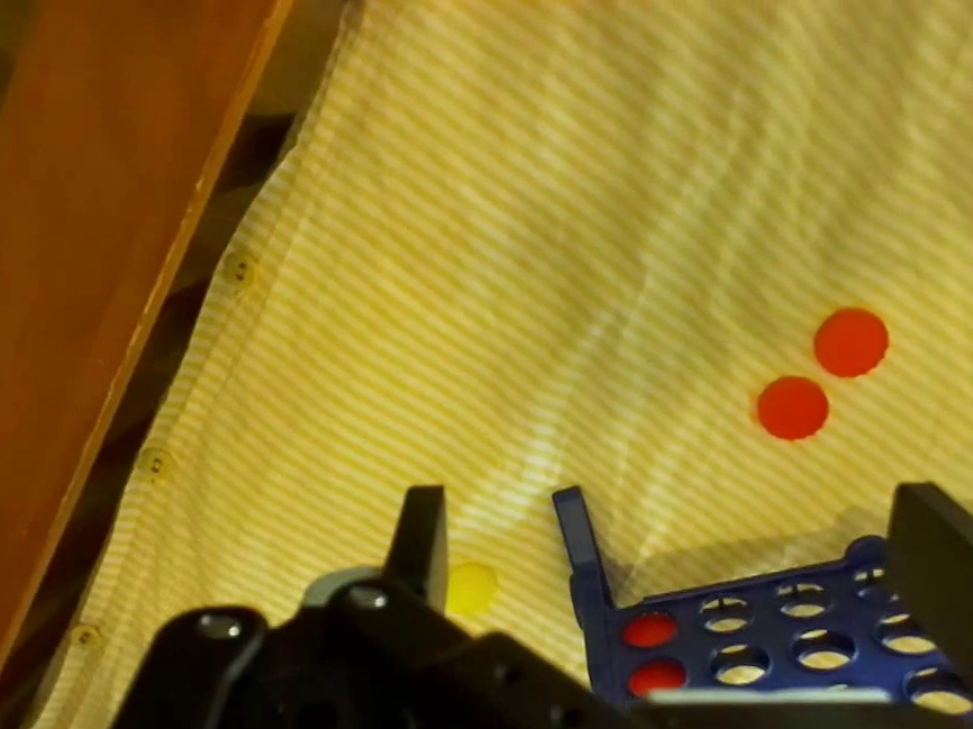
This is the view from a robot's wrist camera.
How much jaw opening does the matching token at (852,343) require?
1.3 inches
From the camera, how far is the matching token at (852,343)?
14.8 inches
